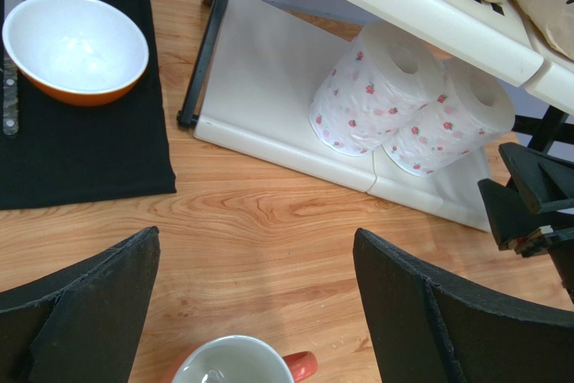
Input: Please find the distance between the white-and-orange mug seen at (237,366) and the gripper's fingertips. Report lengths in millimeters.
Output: 163 millimeters
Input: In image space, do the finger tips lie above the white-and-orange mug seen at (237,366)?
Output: yes
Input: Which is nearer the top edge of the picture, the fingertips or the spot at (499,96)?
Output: the spot at (499,96)
